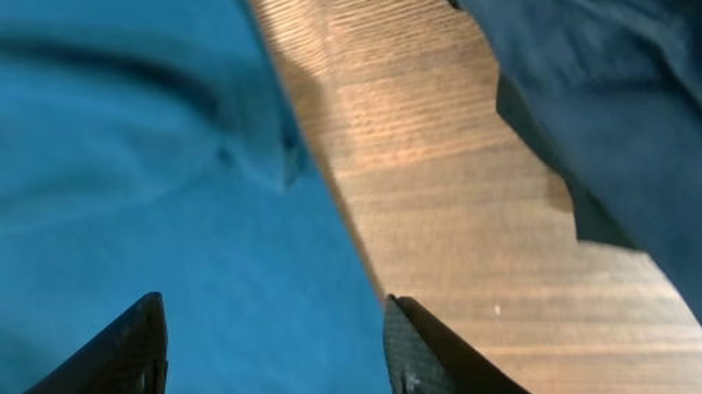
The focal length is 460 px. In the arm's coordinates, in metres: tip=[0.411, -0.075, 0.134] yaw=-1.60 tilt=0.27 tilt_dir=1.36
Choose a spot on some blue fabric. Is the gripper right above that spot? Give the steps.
Blue fabric: pixel (80, 171)
Going straight down, the gripper lands at: (364, 113)
Offset right in the image ≈ -0.179 m
Offset up in the image ≈ -0.056 m
Image right, in the arm's axes = (cos(yaw), sin(yaw)) = (cos(-1.60), sin(-1.60)) = (-0.029, -1.000)
Image up, in the arm's axes = (-sin(yaw), cos(yaw)) = (1.000, -0.029)
Move = offset right × image right + offset up × image up = -0.179 × (-0.029, -1.000) + (-0.056) × (1.000, -0.029) = (-0.051, 0.181) m
New position = tip + move = (0.411, -0.075) + (-0.051, 0.181) = (0.360, 0.106) m
Distance to move = √((-0.051)² + 0.181²) = 0.188 m
Lined up (within 0.02 m)? 0.188 ≥ 0.02, so no
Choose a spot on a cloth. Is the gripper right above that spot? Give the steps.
Cloth: pixel (613, 39)
Going straight down, the gripper lands at: (364, 113)
Offset right in the image ≈ 0.061 m
Offset up in the image ≈ 0.054 m
Image right, in the arm's axes = (cos(yaw), sin(yaw)) = (cos(-1.60), sin(-1.60)) = (-0.029, -1.000)
Image up, in the arm's axes = (-sin(yaw), cos(yaw)) = (1.000, -0.029)
Move = offset right × image right + offset up × image up = 0.061 × (-0.029, -1.000) + 0.054 × (1.000, -0.029) = (0.052, -0.063) m
New position = tip + move = (0.411, -0.075) + (0.052, -0.063) = (0.463, -0.138) m
Distance to move = √(0.052² + (-0.063)²) = 0.082 m
Lined up (within 0.02 m)? 0.082 ≥ 0.02, so no
